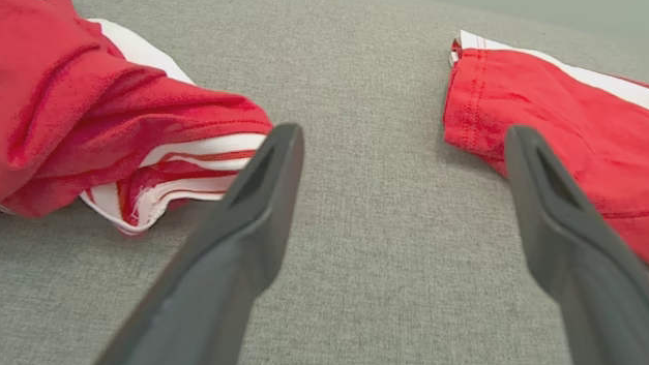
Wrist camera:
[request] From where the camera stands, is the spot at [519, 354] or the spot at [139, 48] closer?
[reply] Of the spot at [519, 354] and the spot at [139, 48], the camera is closer to the spot at [519, 354].
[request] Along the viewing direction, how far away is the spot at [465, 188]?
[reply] The spot at [465, 188] sits 272 mm from the camera.
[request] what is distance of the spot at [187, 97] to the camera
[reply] The depth of the spot at [187, 97] is 207 mm.
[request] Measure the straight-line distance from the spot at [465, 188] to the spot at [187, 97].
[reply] As the crow flies, the spot at [465, 188] to the spot at [187, 97] is 151 mm.
